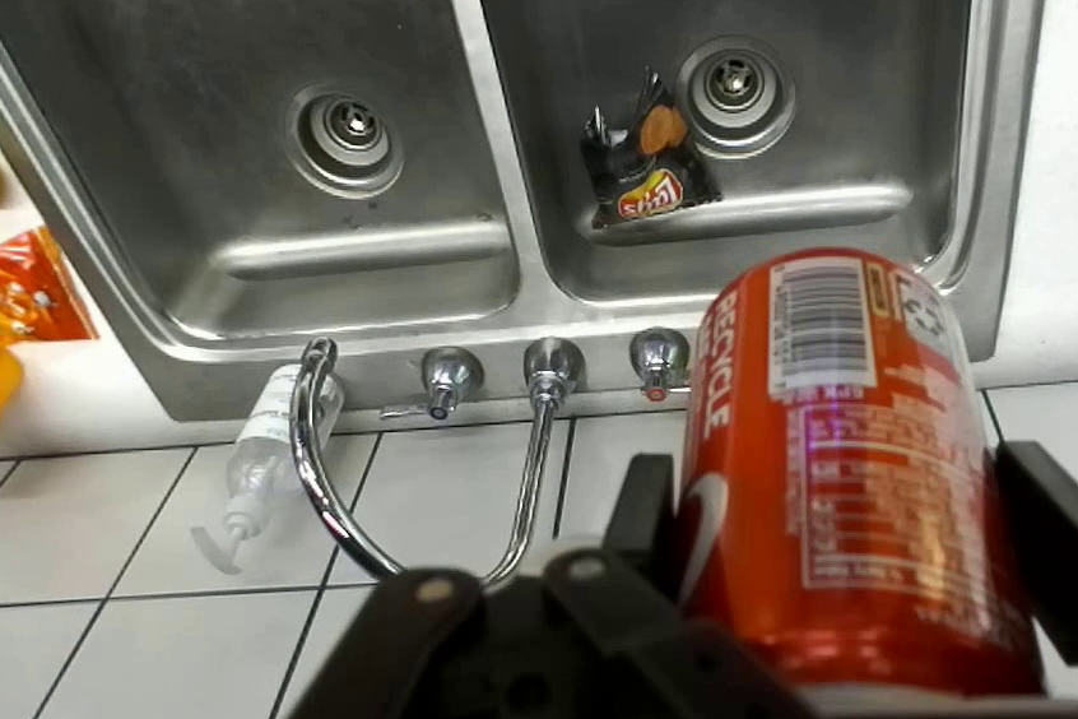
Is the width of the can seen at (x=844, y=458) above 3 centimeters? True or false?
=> True.
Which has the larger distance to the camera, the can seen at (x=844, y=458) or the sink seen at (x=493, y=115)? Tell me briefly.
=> The sink is farther.
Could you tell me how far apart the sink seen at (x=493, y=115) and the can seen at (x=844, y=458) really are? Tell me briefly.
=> Straight line: 67.3 centimeters.
